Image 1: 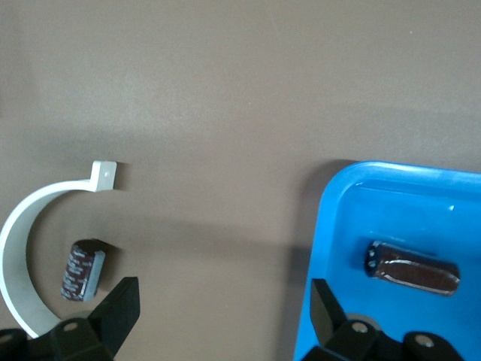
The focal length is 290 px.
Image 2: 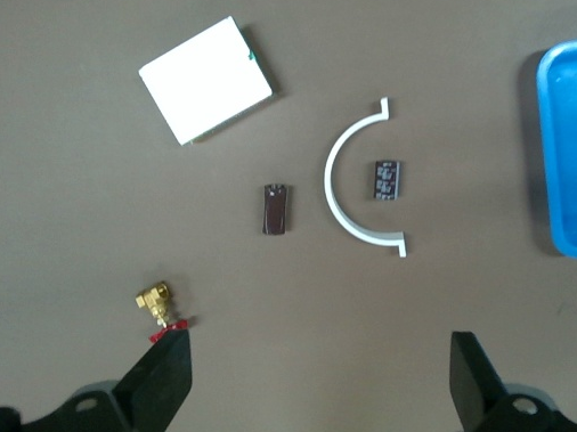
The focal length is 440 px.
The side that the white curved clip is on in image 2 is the right.
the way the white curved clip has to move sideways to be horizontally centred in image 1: right.
